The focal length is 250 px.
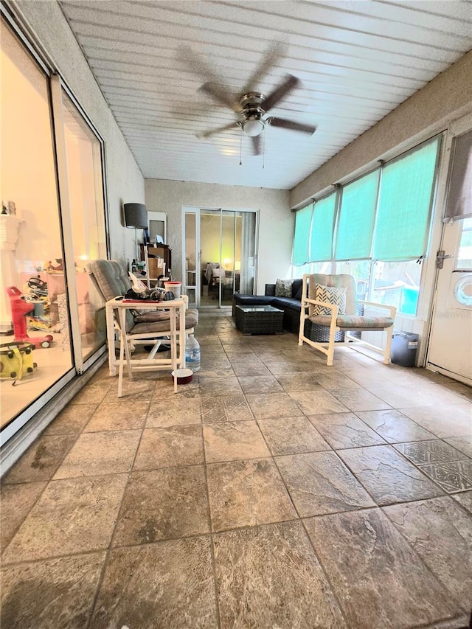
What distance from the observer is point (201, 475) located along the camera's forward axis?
1179mm

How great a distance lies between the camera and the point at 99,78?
248 cm

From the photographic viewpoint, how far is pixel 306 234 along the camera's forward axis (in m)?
5.31

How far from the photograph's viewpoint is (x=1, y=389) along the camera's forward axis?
1.73 m

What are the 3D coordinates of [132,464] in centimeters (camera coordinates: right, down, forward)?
(-51, 73, 123)

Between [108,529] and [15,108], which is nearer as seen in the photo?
[108,529]

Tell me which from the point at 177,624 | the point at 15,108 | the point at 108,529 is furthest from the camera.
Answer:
the point at 15,108

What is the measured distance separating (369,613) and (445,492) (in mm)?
692

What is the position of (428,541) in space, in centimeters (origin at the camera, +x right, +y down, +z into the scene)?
(69, 82, 91)

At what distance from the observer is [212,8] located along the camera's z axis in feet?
5.85

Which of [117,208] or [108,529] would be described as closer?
[108,529]

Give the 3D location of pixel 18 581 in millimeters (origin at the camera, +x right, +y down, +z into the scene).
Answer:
(-653, 803, 759)

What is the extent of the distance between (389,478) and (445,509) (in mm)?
212

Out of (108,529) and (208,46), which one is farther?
(208,46)

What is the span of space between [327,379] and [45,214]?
3.06 m

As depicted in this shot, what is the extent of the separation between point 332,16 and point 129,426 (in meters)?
3.16

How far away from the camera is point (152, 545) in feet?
2.85

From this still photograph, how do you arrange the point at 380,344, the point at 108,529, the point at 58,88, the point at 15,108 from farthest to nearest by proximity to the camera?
the point at 380,344
the point at 15,108
the point at 58,88
the point at 108,529

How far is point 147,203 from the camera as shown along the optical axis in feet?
17.5

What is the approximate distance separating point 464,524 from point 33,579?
152 cm

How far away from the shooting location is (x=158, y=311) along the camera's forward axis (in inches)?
96.2

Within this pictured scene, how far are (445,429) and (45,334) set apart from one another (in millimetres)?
3521

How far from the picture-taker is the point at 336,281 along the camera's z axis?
334 centimetres
